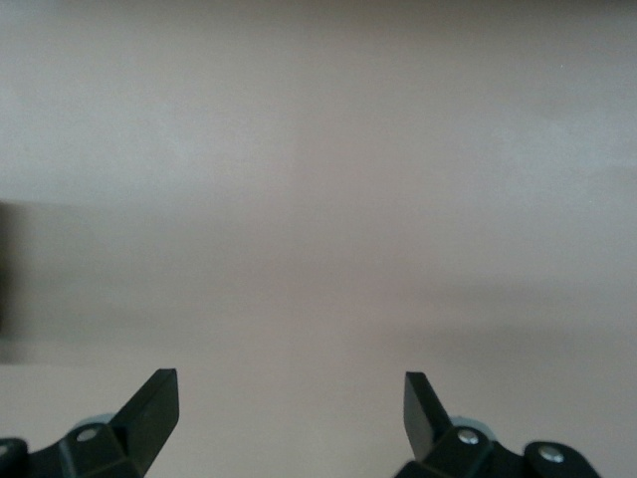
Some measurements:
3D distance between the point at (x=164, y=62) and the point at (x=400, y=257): 43.8 cm
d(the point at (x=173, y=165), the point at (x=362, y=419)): 47.4 cm
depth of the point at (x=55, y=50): 54.6 cm
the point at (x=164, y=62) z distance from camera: 54.3 cm
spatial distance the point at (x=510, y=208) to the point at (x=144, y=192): 53.0 cm
